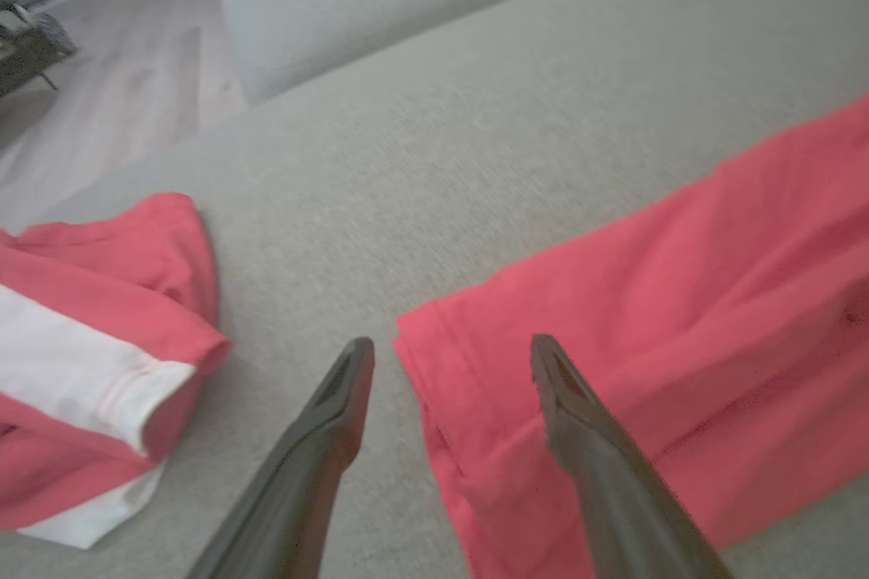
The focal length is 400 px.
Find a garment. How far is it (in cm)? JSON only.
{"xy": [758, 310], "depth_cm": 12.6}
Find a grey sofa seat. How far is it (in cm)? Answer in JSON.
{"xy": [455, 153], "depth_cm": 23.5}
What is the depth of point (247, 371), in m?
0.179
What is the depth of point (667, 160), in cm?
20.0
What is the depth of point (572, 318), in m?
0.146
